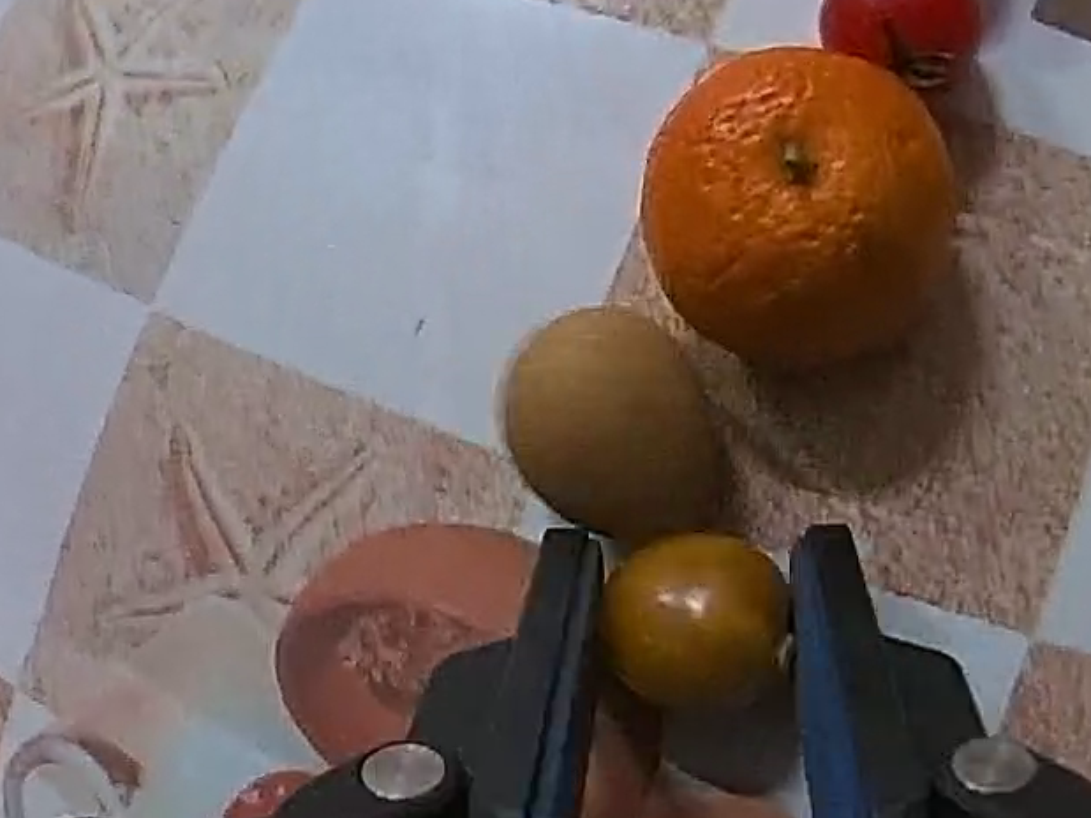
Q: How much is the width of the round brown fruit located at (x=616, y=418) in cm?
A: About 2.4 centimetres
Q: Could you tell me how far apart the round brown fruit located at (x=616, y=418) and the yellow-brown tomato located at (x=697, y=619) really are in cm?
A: About 2.3 centimetres
